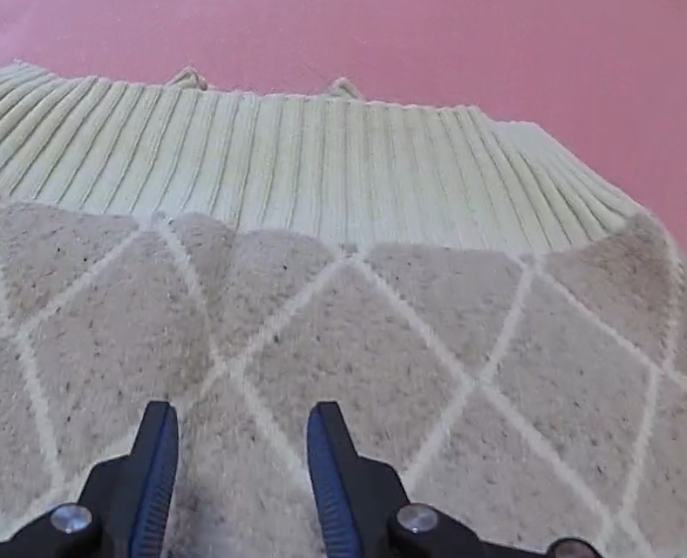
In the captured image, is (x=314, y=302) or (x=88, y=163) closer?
(x=314, y=302)

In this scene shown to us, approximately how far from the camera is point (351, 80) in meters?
0.306

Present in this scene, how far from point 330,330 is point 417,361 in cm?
3.2

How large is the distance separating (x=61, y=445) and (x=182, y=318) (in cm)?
6.0

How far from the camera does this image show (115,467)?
0.287 ft

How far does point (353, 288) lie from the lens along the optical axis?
0.202 meters

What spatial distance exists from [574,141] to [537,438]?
0.666 ft

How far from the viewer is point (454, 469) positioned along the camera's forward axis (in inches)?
6.26

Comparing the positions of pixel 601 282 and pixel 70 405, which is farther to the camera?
pixel 601 282

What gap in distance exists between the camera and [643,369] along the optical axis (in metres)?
0.191

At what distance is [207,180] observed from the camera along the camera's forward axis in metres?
0.236

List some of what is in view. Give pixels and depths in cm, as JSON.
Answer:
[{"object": "sweater", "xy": [241, 289], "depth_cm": 18.9}]

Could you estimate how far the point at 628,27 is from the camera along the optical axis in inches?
15.84

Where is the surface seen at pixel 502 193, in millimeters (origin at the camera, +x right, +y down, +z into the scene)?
(78, -41, 249)

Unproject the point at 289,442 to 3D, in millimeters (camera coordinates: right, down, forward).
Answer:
(-16, 50, 158)

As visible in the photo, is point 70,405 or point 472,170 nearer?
point 70,405

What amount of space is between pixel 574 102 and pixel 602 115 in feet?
0.073

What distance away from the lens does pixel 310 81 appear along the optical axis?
303 mm
